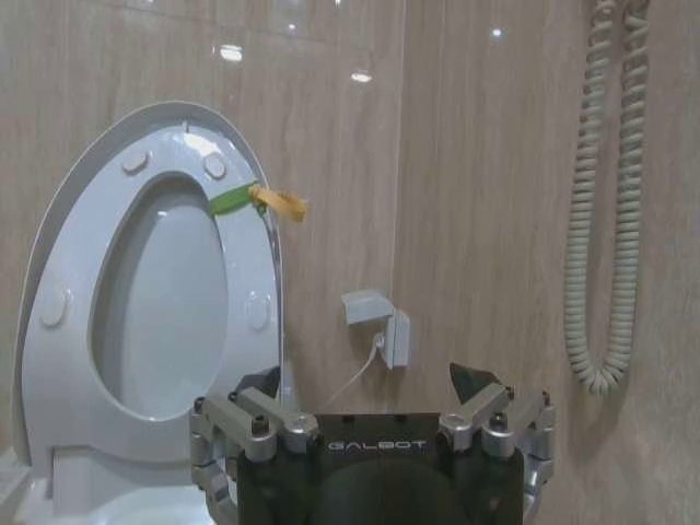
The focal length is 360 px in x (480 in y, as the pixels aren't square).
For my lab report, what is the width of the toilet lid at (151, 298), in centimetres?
Around 37.2 cm

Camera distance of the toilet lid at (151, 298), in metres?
Around 0.611 m

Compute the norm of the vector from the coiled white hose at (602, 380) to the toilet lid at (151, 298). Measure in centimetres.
Around 64.6 cm

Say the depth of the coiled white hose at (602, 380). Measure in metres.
Around 0.313 m

